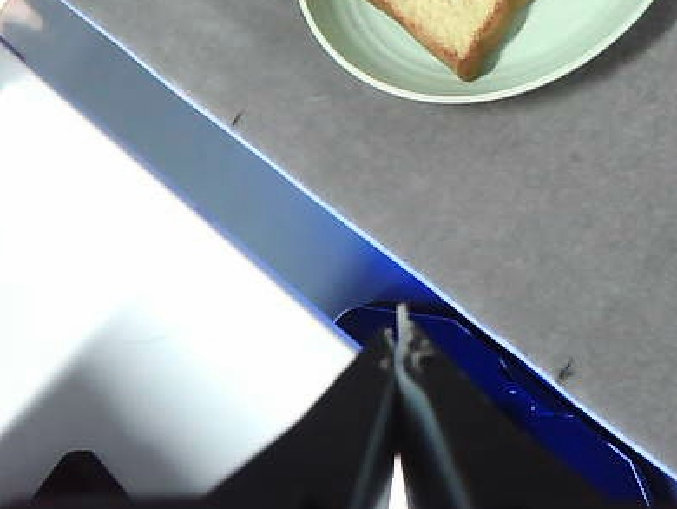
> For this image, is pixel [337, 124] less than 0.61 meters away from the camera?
yes
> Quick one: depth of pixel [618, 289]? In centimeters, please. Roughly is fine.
~33 centimeters
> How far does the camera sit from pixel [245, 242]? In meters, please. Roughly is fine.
~0.43 meters
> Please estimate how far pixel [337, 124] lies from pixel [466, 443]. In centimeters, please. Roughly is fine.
~32 centimeters
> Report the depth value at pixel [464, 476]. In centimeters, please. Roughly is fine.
~9 centimeters
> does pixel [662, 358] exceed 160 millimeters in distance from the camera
yes
